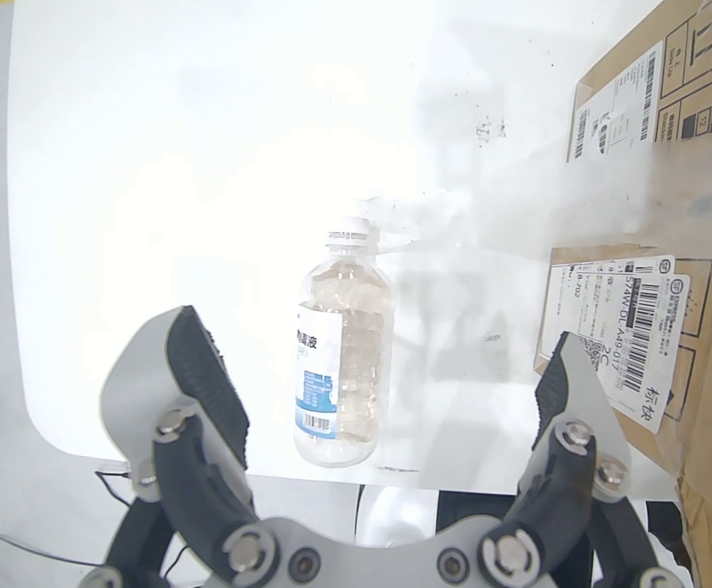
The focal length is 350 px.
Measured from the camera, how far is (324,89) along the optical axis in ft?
0.934

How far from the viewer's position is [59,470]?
102.1 cm

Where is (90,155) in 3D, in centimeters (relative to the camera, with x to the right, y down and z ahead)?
(-22.4, -11.6, 30.7)

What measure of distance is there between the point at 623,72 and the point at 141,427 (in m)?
0.297

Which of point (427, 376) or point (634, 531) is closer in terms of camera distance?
point (634, 531)

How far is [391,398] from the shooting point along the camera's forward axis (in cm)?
30.4

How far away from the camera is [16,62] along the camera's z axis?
303mm

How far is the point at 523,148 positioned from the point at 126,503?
132.7cm

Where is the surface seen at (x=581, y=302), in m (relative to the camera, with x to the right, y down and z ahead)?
(0.153, 0.005, 0.225)

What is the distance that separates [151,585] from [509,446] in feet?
1.000

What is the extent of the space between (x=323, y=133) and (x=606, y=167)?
206 millimetres

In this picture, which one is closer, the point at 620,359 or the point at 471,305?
the point at 620,359

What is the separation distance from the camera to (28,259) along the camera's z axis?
32.2 cm

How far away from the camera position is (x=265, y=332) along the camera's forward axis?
309mm

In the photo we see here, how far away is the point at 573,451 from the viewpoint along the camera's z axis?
0.238 feet

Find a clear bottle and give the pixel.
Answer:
(342, 353)

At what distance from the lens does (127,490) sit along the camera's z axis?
3.304 ft

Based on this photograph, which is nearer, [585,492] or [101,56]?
[585,492]
